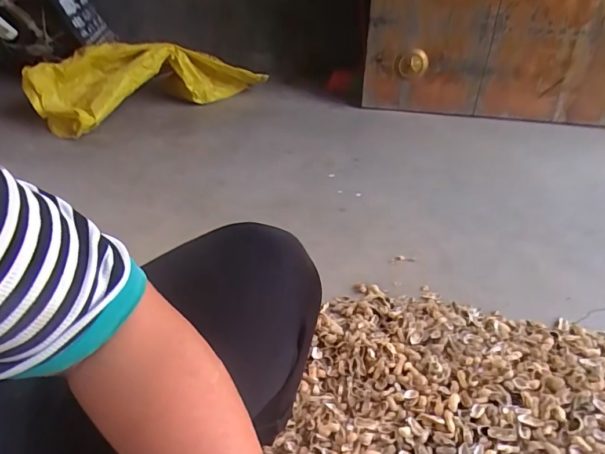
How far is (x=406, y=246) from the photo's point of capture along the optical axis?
3.306 ft

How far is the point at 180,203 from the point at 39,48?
1.106m

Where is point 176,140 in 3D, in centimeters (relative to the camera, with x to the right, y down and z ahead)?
(-45.2, -31.3, 154.1)

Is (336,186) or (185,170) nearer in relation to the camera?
(336,186)

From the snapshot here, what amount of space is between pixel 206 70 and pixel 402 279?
1.322m

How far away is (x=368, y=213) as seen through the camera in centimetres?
116.5

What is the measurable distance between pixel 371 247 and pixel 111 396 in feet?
2.750

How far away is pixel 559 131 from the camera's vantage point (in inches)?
56.61

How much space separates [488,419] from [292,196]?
30.13 inches

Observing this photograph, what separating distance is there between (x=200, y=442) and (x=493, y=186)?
1.209m

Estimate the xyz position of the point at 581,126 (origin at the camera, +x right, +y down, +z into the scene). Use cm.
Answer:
(95.6, -34.4, 146.1)

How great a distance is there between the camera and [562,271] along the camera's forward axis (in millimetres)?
925

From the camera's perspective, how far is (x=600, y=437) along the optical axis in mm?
605

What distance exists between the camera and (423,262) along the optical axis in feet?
3.160

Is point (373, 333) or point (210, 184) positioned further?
point (210, 184)

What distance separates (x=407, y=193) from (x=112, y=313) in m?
1.041

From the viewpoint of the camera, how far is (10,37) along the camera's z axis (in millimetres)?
1759

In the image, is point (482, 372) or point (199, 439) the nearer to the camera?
point (199, 439)

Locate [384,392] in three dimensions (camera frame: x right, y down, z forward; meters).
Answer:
(0.131, 0.264, 0.675)

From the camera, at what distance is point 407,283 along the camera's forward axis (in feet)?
2.987

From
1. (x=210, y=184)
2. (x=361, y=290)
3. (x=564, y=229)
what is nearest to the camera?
(x=361, y=290)

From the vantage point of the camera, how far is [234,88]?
1816 mm

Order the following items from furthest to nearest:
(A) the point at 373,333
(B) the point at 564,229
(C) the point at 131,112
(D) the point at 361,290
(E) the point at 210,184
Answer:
(C) the point at 131,112
(E) the point at 210,184
(B) the point at 564,229
(D) the point at 361,290
(A) the point at 373,333
